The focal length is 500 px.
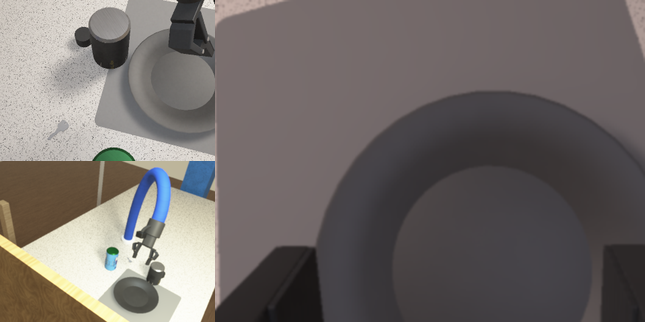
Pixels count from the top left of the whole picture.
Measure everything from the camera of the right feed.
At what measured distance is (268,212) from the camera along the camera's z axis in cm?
37.3

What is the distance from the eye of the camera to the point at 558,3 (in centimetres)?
34.5

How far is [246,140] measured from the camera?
0.390 metres

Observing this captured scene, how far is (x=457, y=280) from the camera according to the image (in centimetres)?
32.3

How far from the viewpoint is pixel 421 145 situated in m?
0.337

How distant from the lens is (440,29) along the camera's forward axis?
1.201 ft

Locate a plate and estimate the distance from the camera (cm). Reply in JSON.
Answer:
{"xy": [482, 259], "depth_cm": 32.2}

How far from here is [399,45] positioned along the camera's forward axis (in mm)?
372
